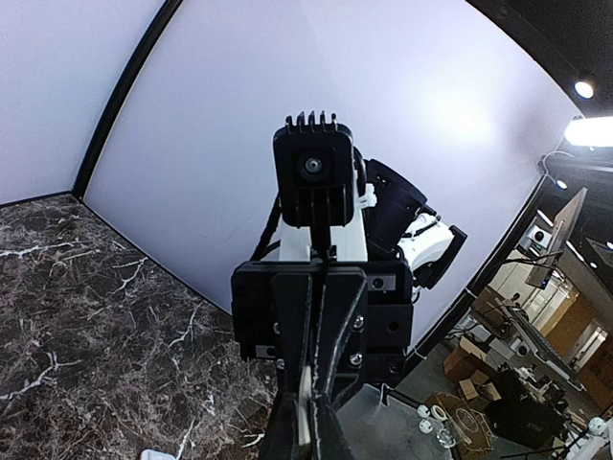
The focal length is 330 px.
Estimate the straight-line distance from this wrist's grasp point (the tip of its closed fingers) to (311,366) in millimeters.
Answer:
19

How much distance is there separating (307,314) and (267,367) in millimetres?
585

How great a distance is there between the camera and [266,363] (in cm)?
66.7

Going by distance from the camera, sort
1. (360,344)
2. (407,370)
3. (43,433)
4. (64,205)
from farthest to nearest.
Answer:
(407,370) → (64,205) → (43,433) → (360,344)

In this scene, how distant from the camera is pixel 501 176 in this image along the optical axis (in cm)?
66.2

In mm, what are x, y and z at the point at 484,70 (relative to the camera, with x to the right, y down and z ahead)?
(429, -372, 613)

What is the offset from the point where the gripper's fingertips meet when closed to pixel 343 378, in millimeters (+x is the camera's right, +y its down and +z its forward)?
(19, 16, 54)

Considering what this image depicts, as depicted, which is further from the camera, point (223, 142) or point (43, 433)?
point (223, 142)

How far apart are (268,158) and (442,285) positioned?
508 millimetres

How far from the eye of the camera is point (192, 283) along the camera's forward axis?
0.82 metres

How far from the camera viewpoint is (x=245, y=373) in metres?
0.60

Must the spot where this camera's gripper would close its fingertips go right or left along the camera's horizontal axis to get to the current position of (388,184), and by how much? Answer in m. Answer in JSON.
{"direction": "right", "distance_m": 0.063}

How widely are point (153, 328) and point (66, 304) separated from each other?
0.17 metres

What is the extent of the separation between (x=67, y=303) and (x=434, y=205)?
76.9 centimetres

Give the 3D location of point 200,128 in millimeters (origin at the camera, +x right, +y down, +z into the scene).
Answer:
(-235, -246, 739)

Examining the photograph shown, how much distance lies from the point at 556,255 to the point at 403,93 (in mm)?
471

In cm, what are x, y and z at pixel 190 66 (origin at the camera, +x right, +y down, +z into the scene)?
(-26.7, -40.5, 71.0)

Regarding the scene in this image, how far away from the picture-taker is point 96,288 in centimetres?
54.0

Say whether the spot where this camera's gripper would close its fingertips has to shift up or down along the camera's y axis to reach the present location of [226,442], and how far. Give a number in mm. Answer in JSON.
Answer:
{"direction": "down", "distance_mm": 273}

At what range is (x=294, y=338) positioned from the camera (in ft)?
0.40

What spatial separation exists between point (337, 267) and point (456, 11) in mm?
767

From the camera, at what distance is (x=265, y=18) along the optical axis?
0.66m

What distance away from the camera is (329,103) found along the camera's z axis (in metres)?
0.69

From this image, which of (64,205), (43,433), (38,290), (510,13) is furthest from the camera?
(510,13)

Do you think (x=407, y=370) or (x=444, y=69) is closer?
(x=444, y=69)

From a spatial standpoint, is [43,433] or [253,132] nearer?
[43,433]

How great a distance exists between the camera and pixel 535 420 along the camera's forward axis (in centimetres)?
246.9
